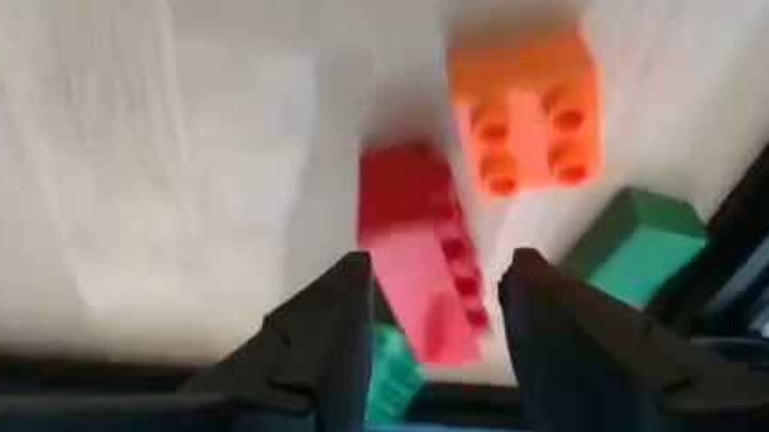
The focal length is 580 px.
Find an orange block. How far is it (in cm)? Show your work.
Location: (521, 81)
Endpoints: (517, 42), (541, 188)
Apparent span = √((541 − 517)² + (188 − 42)²) = 148 px
Real span ≈ 3.5 cm
Distance from the camera = focal length × real span / apparent span = 580 × 3.5 / 148 = 13.7 cm
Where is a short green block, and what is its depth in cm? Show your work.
Location: (644, 238)
Endpoints: (600, 214), (673, 274)
Apparent span = √((673 − 600)² + (274 − 214)²) = 94 px
Real span ≈ 2.8 cm
Distance from the camera = focal length × real span / apparent span = 580 × 2.8 / 94 = 17.3 cm
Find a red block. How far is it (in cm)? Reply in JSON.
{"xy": [414, 238], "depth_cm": 14.3}
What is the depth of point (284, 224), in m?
0.183
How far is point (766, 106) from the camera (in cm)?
14.9
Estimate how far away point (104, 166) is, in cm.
16.8
